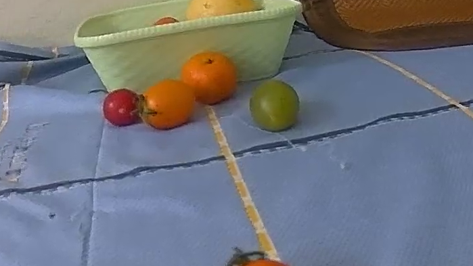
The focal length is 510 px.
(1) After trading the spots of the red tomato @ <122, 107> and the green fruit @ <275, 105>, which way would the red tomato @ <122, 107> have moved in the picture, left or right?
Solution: right
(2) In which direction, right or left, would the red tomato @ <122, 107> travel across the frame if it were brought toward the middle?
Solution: right
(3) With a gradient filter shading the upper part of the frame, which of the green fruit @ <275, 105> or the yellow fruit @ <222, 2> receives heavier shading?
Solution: the yellow fruit
